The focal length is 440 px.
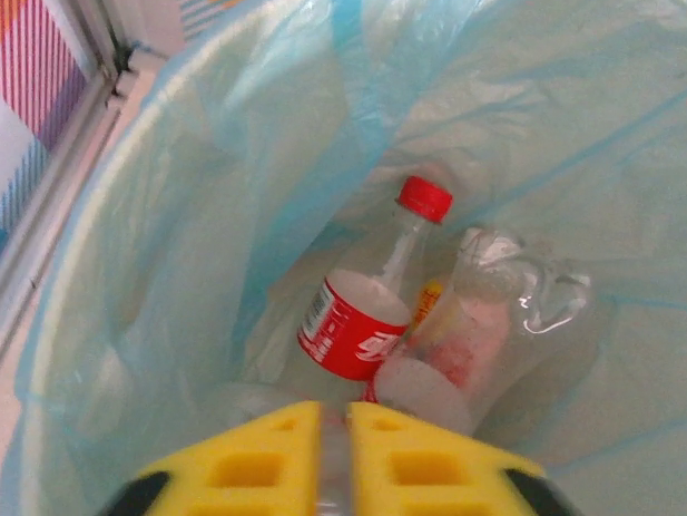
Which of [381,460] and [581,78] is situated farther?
[581,78]

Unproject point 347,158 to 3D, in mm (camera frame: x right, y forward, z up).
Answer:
(2, 191, 43)

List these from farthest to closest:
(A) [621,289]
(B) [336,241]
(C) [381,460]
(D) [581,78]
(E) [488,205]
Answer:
(B) [336,241], (E) [488,205], (A) [621,289], (D) [581,78], (C) [381,460]

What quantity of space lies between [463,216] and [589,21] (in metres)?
0.14

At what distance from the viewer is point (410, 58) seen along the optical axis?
165mm

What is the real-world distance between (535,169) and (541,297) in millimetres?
71

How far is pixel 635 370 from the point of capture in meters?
0.22

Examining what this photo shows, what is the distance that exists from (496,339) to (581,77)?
5.49 inches

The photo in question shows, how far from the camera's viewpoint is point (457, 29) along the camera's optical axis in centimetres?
16.0

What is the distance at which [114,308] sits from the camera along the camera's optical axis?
0.11 metres

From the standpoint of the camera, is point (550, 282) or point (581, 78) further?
point (550, 282)

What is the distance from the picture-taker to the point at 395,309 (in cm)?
27.1

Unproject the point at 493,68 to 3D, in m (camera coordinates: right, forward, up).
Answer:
(0.062, 0.182, 0.078)

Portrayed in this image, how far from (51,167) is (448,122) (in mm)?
379

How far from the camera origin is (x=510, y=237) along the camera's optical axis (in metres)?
0.26

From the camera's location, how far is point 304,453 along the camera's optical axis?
0.221 feet

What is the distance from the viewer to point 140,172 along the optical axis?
4.17 inches

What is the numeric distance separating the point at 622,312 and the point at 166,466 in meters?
0.25

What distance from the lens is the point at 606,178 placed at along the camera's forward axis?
22.0cm

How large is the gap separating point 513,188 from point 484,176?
1.8 centimetres

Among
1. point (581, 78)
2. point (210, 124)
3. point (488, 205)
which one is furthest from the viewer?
point (488, 205)

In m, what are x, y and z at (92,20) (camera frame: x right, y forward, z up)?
(-0.220, 0.375, 0.209)
